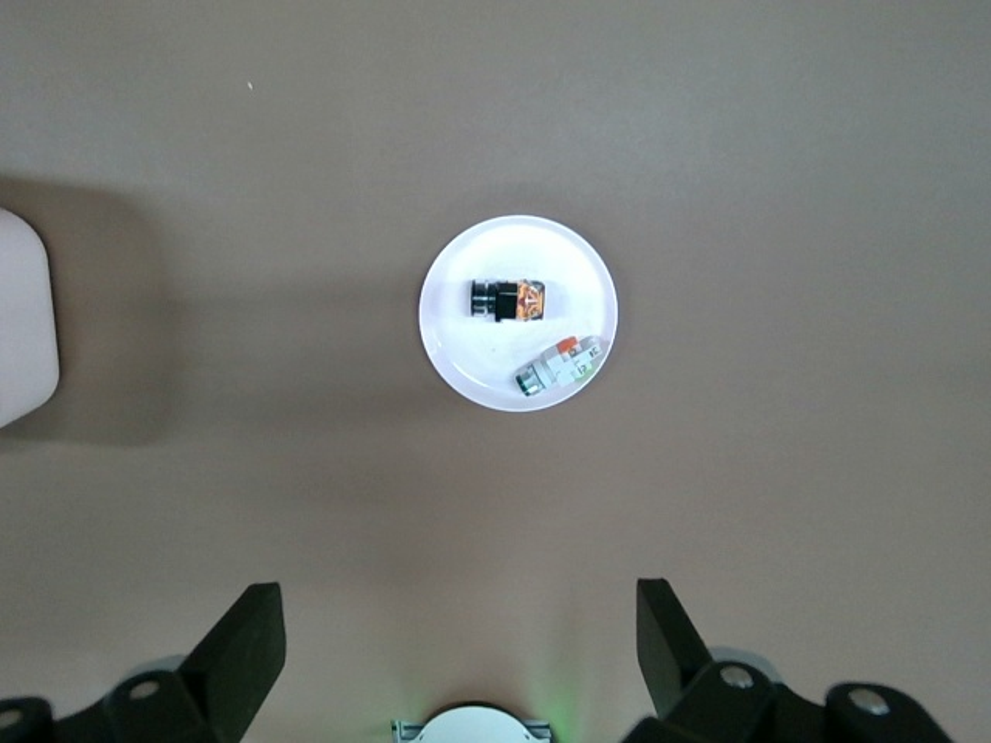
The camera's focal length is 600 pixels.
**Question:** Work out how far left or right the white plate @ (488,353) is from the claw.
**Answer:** right: 0.2 inches

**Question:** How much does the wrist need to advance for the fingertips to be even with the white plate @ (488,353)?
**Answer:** about 16.7 inches

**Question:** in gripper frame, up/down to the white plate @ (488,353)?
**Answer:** up: 1.2 inches

